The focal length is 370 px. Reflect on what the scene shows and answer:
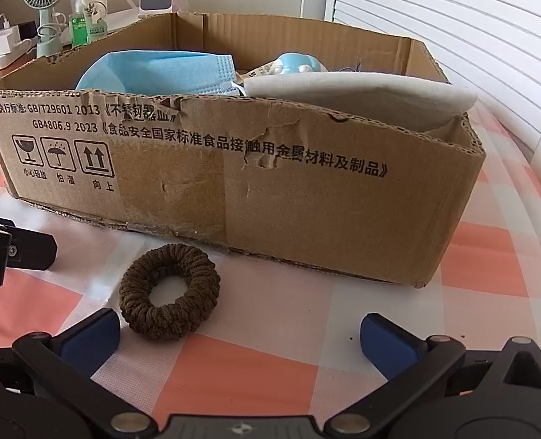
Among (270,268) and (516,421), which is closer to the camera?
(516,421)

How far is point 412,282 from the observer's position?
16.2 cm

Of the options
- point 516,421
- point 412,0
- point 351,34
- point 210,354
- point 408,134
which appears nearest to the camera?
point 516,421

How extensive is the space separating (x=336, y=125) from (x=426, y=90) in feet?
0.145

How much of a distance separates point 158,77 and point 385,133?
17.1 cm

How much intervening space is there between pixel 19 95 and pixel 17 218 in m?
0.084

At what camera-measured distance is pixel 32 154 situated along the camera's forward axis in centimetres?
16.9

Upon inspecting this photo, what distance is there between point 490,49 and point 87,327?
505 millimetres

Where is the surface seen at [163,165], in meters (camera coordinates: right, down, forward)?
(-0.045, -0.023, 0.154)

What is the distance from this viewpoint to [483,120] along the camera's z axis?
0.349m

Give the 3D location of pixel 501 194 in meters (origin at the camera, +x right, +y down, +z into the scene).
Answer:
(0.174, -0.020, 0.241)

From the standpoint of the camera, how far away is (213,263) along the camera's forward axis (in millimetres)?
161

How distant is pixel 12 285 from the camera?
0.505 feet

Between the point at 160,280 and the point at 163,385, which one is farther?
the point at 160,280

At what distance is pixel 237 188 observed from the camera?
0.151 meters

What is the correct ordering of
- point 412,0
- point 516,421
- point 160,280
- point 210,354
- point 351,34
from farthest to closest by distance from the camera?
point 412,0 > point 351,34 > point 160,280 > point 210,354 > point 516,421

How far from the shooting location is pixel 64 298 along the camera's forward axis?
0.502 ft

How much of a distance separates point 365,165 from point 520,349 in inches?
3.22

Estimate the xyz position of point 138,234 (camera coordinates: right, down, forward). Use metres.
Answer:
(-0.069, 0.008, 0.187)

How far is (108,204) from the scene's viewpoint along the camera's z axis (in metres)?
0.178

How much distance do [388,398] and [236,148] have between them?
0.104 metres

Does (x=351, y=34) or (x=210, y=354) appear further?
(x=351, y=34)

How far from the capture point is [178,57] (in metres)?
0.234
